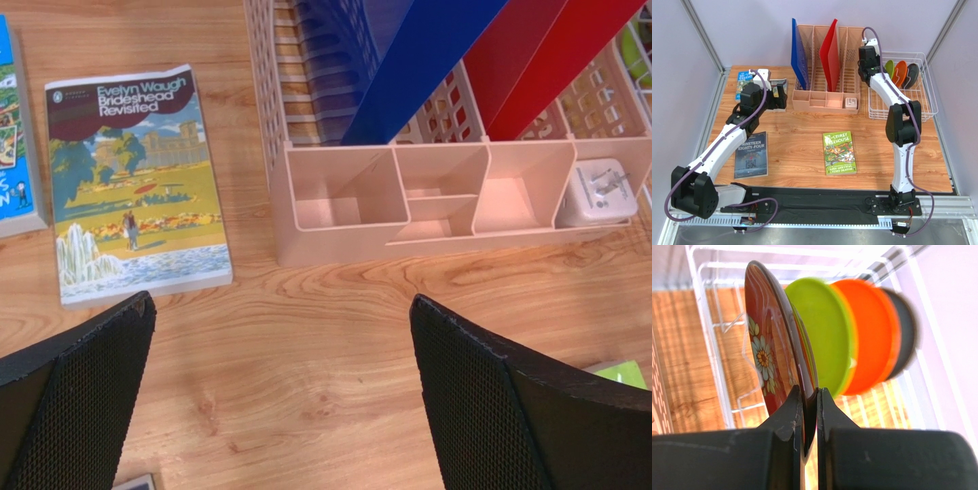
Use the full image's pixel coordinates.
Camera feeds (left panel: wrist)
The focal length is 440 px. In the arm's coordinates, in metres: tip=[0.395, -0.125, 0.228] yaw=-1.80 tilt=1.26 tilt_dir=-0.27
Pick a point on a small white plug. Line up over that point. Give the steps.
Small white plug: pixel (598, 189)
Where the gripper would land: (244, 373)
Offset right in the picture ≈ 0.295 m
Offset up in the picture ≈ 0.154 m
Picture right, in the arm's axes = (cos(yaw), sin(yaw)) = (cos(-1.80), sin(-1.80)) = (-0.227, -0.974)
Picture up, in the arm's axes = (-sin(yaw), cos(yaw)) = (0.974, -0.227)
Move = offset right * picture right + offset up * picture up = 0.295 * (-0.227, -0.974) + 0.154 * (0.974, -0.227) = (0.083, -0.322) m
Target = tip + move = (0.395, -0.125) + (0.083, -0.322) = (0.478, -0.447) m
Length of the move = sqrt(0.083^2 + (-0.322)^2) = 0.333 m
Lined up before the move (within 0.02 m)? 0.333 >= 0.02, so no
